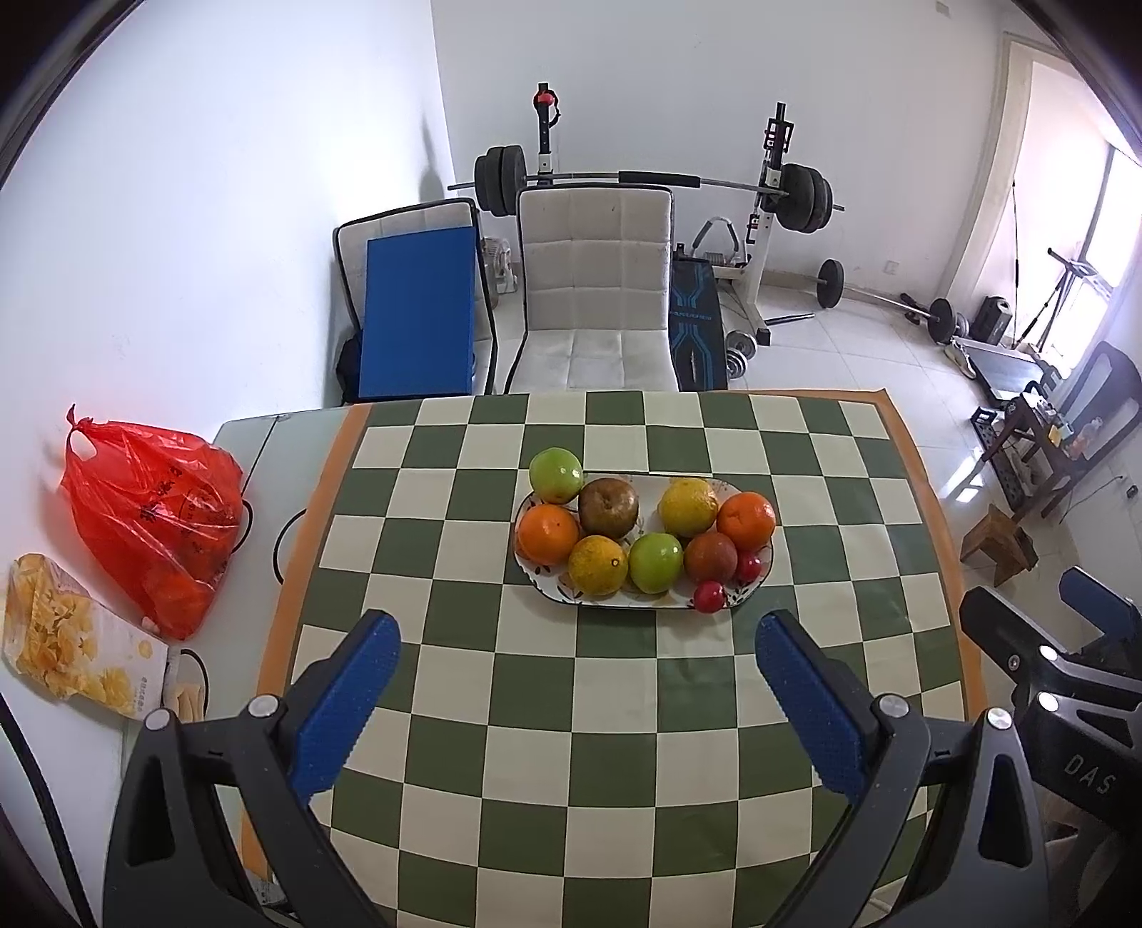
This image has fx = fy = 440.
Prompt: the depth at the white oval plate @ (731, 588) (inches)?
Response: roughly 16.7 inches

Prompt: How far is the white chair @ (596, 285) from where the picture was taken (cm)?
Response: roughly 109.8 centimeters

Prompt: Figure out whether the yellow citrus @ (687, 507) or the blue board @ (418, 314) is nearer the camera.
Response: the yellow citrus

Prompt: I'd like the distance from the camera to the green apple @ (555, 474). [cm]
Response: roughly 44.5 centimeters

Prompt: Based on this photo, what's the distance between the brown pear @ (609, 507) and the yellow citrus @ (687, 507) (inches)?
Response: roughly 3.1 inches

